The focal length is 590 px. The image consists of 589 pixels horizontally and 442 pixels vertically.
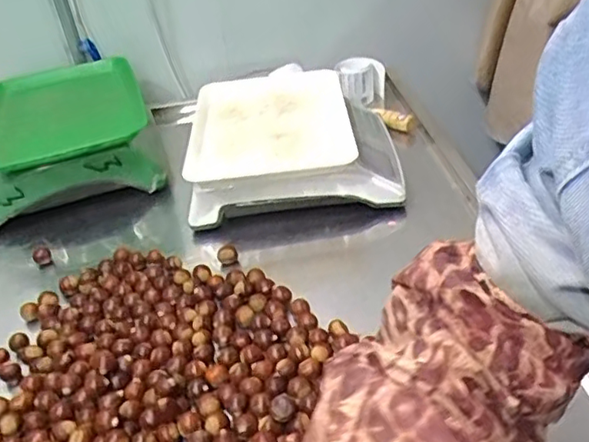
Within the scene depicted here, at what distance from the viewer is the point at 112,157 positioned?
797 mm

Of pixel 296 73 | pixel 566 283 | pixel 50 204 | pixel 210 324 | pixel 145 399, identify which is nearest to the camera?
pixel 566 283

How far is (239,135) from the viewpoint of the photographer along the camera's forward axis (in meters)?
0.78

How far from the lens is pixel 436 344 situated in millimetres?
341

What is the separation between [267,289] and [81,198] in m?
0.35

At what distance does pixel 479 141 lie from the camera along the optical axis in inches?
45.22

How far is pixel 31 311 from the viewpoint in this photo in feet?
2.20

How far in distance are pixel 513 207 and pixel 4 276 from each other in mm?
698

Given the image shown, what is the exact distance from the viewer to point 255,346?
583mm

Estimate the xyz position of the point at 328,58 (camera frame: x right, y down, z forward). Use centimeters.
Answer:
(6.6, -31.1, 114.4)

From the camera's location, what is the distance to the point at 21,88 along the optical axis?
0.93 meters

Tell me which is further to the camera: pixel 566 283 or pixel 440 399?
pixel 440 399

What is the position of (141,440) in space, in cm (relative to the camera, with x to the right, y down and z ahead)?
(-13.0, 18.6, 50.5)

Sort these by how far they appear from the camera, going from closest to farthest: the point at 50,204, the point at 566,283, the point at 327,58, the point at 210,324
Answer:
the point at 566,283
the point at 210,324
the point at 50,204
the point at 327,58

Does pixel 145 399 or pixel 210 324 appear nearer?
pixel 145 399

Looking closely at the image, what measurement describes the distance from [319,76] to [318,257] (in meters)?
0.28

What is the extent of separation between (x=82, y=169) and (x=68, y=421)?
366 mm

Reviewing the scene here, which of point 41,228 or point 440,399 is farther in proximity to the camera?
point 41,228

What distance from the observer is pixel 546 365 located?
0.34 metres

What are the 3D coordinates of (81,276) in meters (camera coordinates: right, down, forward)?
(-0.249, 0.065, 0.701)

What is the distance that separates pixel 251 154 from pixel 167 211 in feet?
0.59

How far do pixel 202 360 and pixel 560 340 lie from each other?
0.36 m

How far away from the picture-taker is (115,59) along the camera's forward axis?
3.278 feet
